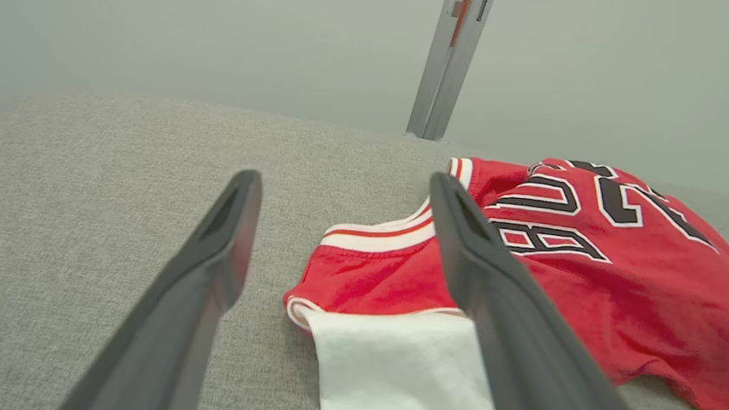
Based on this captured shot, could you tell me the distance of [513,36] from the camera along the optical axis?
0.713 metres

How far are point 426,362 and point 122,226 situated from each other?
20.3 cm

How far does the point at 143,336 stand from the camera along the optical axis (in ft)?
0.203

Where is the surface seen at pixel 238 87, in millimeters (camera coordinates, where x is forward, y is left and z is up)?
(737, 232, 215)

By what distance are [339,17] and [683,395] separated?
0.638 metres

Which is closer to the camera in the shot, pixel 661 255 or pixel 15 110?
pixel 661 255

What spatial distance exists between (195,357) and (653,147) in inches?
39.05

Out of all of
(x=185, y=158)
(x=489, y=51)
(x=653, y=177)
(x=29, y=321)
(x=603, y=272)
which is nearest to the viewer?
(x=29, y=321)

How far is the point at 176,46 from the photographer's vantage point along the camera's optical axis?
2.255 ft

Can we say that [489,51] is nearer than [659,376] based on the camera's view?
No

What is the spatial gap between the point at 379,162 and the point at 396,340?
22.8 cm

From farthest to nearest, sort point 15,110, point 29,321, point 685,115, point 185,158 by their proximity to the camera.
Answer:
point 685,115 → point 15,110 → point 185,158 → point 29,321

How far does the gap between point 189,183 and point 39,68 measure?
643 mm

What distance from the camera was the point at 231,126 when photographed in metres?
0.406

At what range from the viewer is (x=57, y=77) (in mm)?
699

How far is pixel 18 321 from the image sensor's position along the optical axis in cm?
20.0

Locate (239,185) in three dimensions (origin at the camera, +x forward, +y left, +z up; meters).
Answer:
(0.094, 0.029, 0.004)

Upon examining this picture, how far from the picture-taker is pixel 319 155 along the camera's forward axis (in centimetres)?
39.1

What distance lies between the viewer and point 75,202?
0.887 ft

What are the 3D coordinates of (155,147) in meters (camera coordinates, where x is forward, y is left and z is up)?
(0.344, 0.180, 0.050)

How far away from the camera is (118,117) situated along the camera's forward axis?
0.380 metres

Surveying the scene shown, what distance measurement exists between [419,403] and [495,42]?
66.1 cm

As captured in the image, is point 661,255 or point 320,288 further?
point 661,255
